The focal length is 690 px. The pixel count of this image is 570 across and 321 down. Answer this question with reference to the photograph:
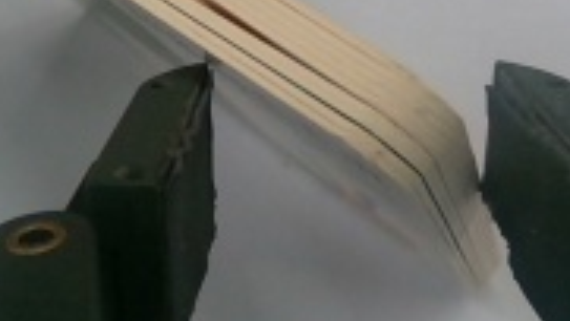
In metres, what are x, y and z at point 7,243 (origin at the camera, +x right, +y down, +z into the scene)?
(-0.027, 0.008, 0.068)

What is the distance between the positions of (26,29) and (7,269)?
0.22 m

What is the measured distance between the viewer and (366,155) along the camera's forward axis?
0.09 meters

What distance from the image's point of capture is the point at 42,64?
253 millimetres

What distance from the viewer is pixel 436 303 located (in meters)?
0.19

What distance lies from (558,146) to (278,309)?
12.7 cm

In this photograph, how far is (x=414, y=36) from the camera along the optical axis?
0.25 meters

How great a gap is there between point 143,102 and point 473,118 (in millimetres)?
158

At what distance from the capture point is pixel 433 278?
0.20 meters

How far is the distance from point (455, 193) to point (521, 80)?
18 millimetres

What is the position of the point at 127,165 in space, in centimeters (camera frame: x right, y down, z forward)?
(-1.7, 0.0, 7.4)

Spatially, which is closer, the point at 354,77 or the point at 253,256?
the point at 354,77

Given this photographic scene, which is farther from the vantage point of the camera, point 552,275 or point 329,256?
point 329,256

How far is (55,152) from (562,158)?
18.7cm

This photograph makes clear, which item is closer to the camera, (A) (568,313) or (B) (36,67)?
(A) (568,313)

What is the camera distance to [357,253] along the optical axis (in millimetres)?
202

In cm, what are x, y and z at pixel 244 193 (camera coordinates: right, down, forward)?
(-1.3, 1.0, 21.6)

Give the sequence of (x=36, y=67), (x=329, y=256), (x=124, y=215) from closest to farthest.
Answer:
(x=124, y=215) < (x=329, y=256) < (x=36, y=67)

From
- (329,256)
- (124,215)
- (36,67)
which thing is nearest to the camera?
(124,215)

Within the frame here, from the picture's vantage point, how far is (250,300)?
0.20 m

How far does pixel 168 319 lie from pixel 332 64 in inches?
1.51

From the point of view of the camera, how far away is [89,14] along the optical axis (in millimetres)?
264

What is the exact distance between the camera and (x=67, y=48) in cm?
25.7
